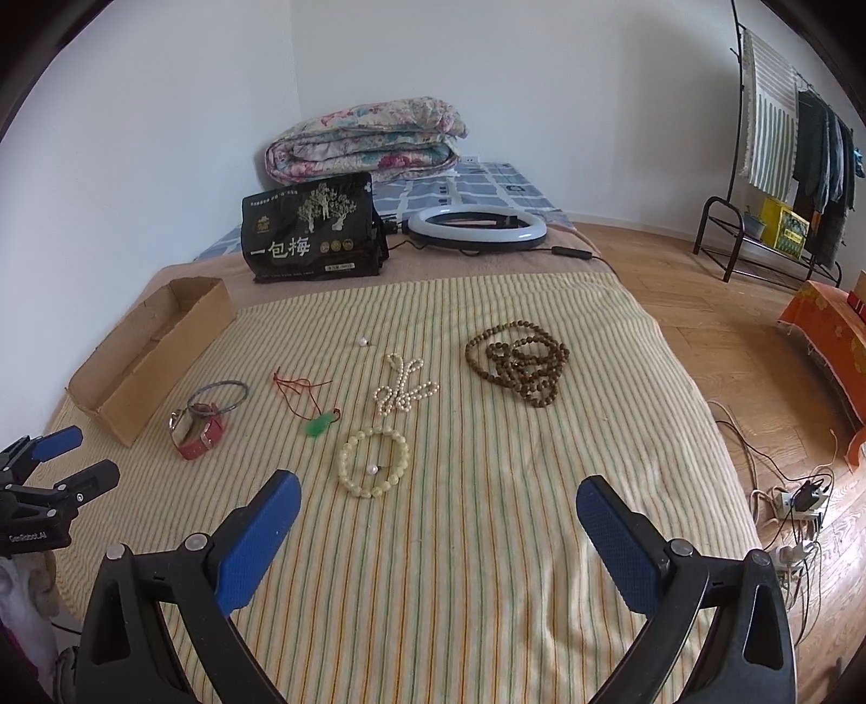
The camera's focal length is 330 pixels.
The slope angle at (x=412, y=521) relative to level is 0°.
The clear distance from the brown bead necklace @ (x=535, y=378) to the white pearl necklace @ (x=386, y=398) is 1.6 inches.
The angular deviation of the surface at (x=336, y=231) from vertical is 27°.
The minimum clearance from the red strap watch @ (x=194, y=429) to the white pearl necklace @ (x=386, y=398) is 6.0 inches.
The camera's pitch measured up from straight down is 50°.
